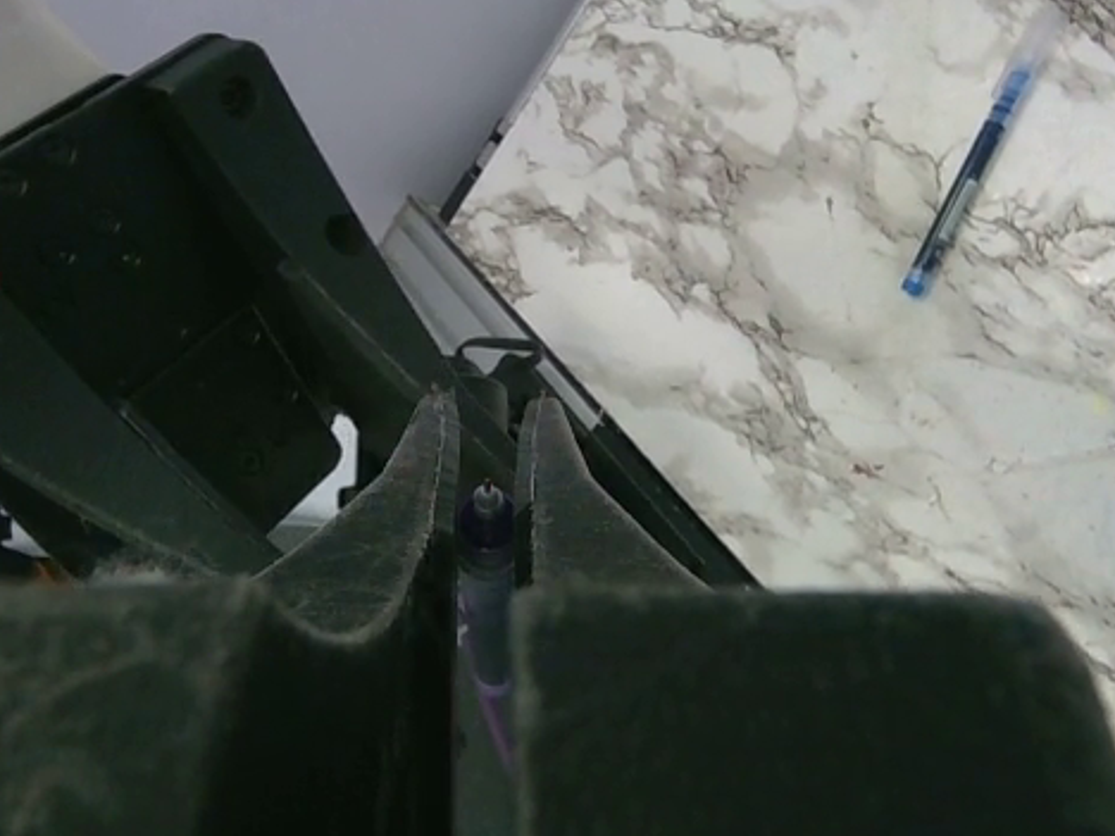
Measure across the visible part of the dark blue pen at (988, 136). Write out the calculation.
Real size: about 14.5 cm
Edge pixels: (907, 291), (1054, 11)
Size in pixels = sqrt((1054 - 907)^2 + (291 - 11)^2) = 316 px
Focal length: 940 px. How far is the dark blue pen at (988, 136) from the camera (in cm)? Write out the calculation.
Depth = focal length * real size / size in pixels = 940 * 14.5 / 316 = 43.1 cm
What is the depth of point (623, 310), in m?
0.557
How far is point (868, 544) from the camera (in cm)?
41.7
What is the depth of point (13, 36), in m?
0.167
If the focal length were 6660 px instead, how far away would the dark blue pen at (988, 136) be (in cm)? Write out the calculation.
Depth = focal length * real size / size in pixels = 6660 * 14.5 / 316 = 305.6 cm
